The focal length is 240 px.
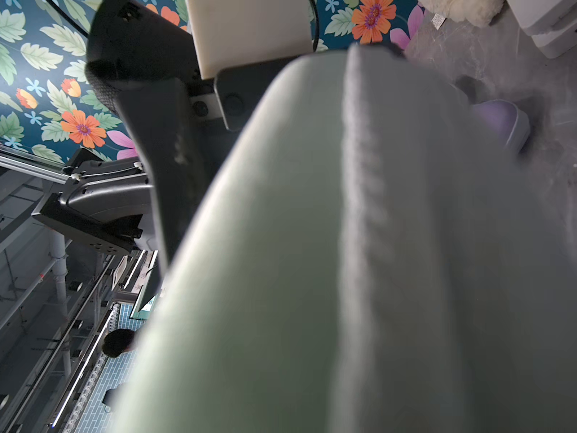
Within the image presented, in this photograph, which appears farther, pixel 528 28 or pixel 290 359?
pixel 528 28

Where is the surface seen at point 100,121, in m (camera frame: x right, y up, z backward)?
(-0.438, 0.211, -0.615)

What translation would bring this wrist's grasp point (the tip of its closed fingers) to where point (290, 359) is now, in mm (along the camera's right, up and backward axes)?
(-10, 21, 45)

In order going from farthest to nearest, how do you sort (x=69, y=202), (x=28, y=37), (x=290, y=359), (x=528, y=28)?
(x=28, y=37)
(x=69, y=202)
(x=528, y=28)
(x=290, y=359)

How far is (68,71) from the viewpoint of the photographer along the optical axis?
0.554m

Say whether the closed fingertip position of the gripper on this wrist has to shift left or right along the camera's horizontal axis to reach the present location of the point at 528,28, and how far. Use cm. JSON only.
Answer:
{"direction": "right", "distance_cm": 21.5}

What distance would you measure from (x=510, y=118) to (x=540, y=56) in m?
0.096

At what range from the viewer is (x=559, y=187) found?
0.623 feet

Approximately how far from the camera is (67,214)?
296mm

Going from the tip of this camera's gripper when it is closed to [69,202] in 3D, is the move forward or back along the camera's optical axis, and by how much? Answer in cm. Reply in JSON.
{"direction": "forward", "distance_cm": 19.5}

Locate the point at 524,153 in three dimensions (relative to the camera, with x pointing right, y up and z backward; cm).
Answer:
(24.1, 6.0, -22.2)

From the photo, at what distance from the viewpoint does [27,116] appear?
24.25 inches

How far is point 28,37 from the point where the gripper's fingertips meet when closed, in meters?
0.764

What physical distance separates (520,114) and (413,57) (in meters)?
0.309

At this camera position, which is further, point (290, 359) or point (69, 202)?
point (69, 202)

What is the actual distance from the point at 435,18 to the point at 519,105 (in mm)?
280

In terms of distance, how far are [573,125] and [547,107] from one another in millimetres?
33

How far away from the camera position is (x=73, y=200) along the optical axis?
0.948 ft

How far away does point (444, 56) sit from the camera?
0.364 metres

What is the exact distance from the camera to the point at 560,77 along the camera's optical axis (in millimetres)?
207

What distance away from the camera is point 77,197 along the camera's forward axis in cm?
28.8

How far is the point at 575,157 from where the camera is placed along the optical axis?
18.5 cm

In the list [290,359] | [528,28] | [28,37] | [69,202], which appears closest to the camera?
[290,359]

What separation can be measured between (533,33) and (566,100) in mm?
66

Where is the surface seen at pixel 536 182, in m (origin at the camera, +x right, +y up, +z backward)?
(0.236, 0.030, -0.207)

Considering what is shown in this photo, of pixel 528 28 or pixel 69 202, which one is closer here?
pixel 528 28

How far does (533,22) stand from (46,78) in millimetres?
828
